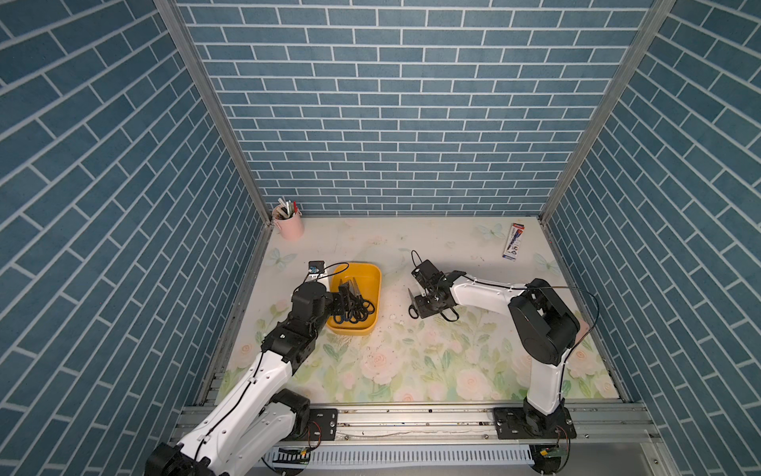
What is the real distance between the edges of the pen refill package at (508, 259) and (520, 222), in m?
0.191
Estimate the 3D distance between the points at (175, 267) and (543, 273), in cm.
114.8
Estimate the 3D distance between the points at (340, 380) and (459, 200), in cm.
80.1
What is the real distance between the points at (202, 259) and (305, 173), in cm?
45.8
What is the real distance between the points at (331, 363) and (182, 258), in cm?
49.9
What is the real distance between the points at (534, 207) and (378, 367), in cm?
91.9
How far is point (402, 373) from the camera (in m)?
0.838
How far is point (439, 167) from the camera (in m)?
1.079
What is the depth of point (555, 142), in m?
1.009
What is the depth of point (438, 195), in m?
1.187
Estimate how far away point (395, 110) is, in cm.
91.9
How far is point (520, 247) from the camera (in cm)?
113.0
